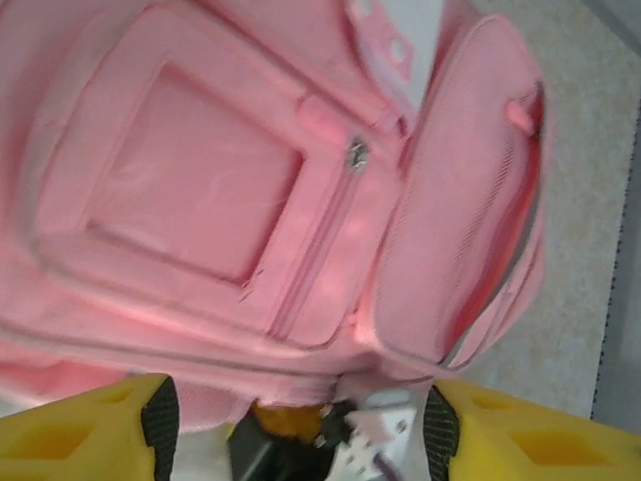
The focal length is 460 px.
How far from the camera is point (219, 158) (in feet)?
0.64

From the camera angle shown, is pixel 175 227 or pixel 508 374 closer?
pixel 175 227

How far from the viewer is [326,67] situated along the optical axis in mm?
212

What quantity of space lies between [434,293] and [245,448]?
0.15 meters

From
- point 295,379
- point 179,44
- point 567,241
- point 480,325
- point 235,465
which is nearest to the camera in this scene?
point 179,44

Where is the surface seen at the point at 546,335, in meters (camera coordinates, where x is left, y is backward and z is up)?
(-0.283, -0.594, -0.119)

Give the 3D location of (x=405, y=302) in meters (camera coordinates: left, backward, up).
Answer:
(-0.049, -0.271, -0.036)

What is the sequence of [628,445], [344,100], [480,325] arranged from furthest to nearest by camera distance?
[480,325] → [344,100] → [628,445]

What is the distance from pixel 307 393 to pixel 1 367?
15.2 centimetres

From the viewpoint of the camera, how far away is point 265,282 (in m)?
0.21

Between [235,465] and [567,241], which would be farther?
[567,241]

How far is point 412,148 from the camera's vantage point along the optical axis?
261 millimetres

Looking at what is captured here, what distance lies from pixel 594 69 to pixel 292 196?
1.955 feet

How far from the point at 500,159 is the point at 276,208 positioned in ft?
0.59

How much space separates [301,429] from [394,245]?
12.7cm

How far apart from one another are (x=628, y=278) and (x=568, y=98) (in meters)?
0.32

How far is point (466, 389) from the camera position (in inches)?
3.36

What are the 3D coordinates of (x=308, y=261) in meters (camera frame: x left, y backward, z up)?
(0.006, -0.220, -0.010)

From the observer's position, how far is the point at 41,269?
14.7cm

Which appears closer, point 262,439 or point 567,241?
point 262,439

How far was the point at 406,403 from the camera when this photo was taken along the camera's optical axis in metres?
0.27

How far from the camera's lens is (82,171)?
153 millimetres

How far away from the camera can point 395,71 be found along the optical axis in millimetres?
237
